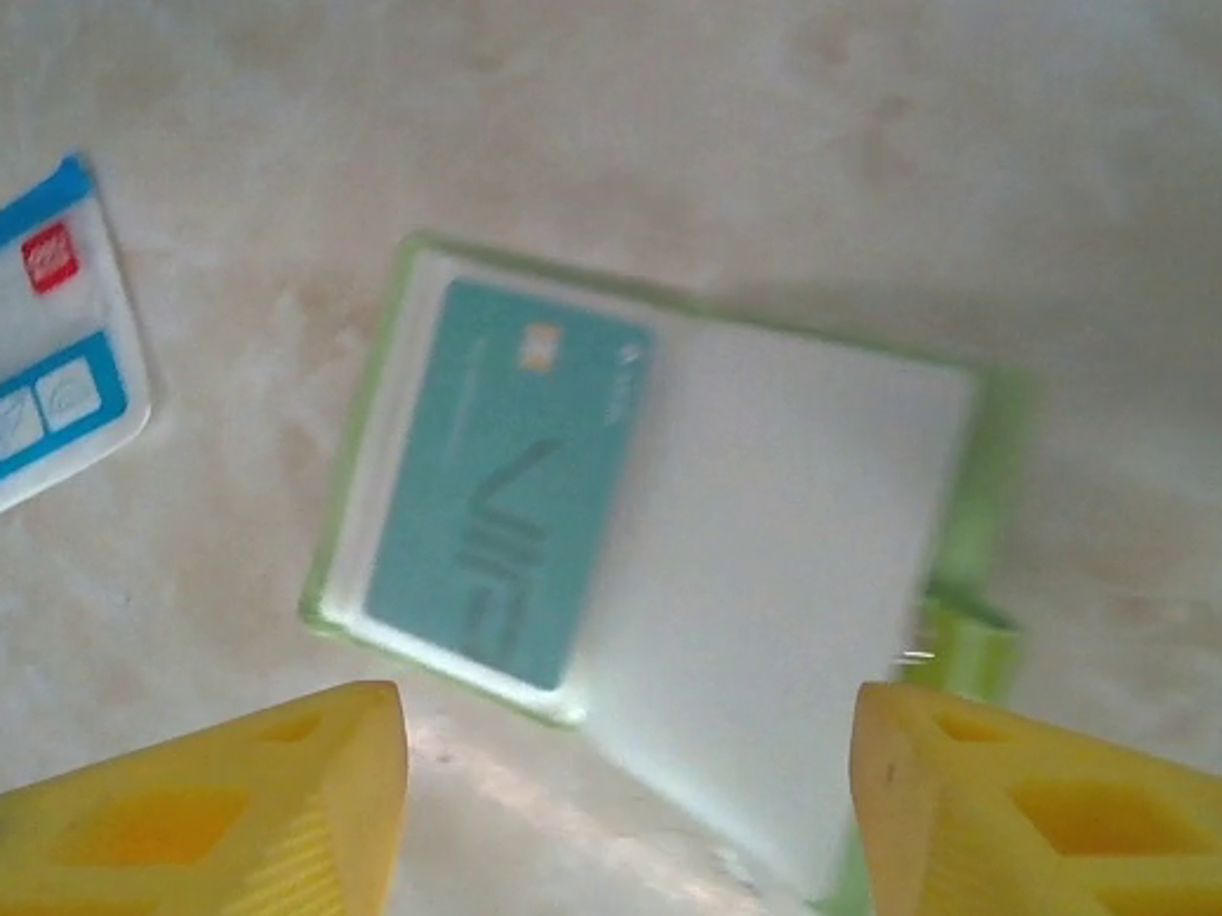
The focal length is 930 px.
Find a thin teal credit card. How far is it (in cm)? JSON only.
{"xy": [533, 392], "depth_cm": 21.5}
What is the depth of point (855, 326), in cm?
20.4
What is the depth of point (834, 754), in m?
0.17
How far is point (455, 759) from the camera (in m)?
0.23
